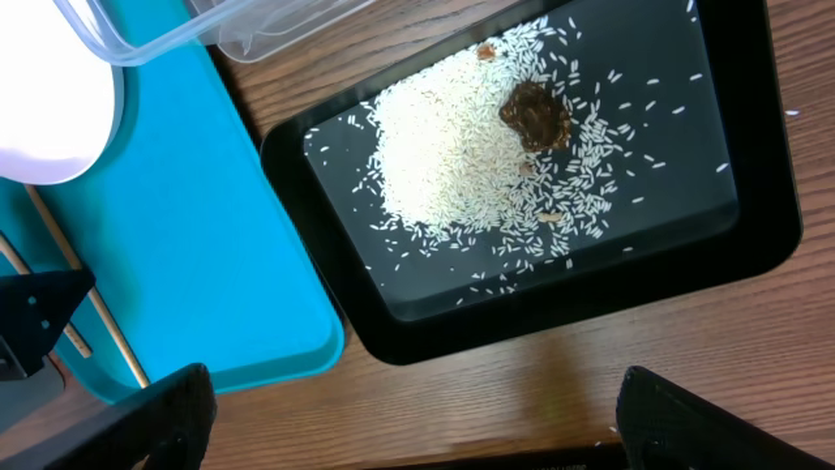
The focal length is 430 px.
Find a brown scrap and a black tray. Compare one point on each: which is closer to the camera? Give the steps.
Brown scrap: at (535, 115), depth ≈ 23.8 cm
Black tray: at (711, 233), depth ≈ 26.8 cm
Compare the depths: 23.8 < 26.8
Closer: brown scrap
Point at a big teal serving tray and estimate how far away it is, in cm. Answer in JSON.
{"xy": [172, 217], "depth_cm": 33.8}
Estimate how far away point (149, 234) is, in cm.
34.9
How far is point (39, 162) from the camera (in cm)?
31.9
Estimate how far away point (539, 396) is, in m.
0.345
